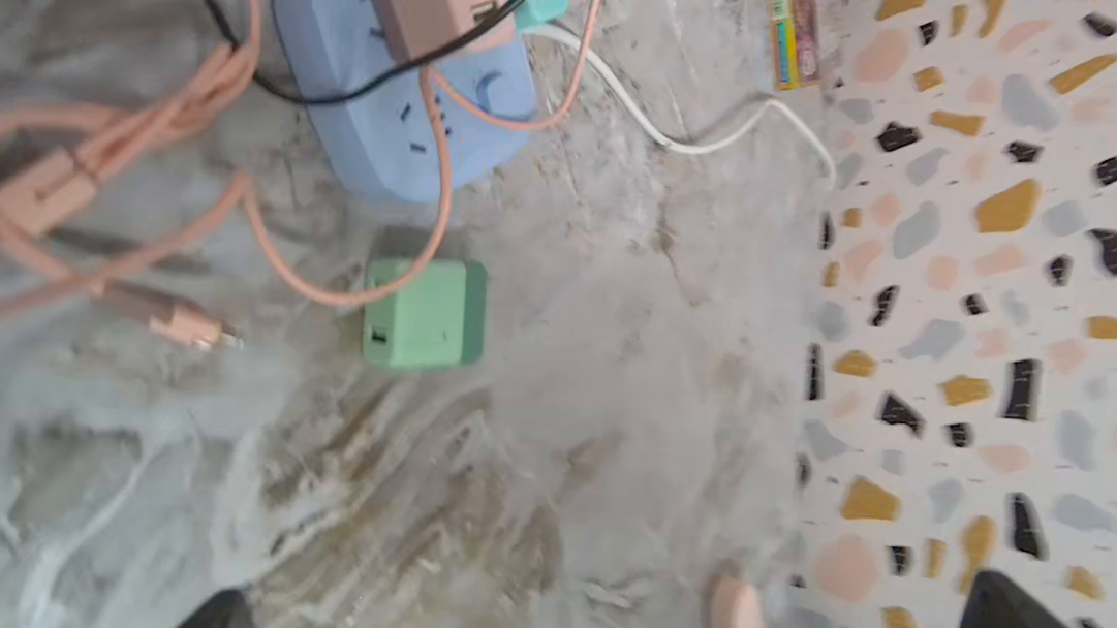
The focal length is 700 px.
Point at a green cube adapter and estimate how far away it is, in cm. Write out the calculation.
Pixel: (421, 326)
Edges: (363, 315), (484, 315)
Size in the image = 484 − 363 = 121 px
Real size ≈ 4.9 cm
Distance = focal length × real size ÷ size in the image = 700 × 4.9 ÷ 121 = 28.3 cm
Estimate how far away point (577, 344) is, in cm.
38.9
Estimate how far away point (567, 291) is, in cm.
38.3
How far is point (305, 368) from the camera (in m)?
0.27
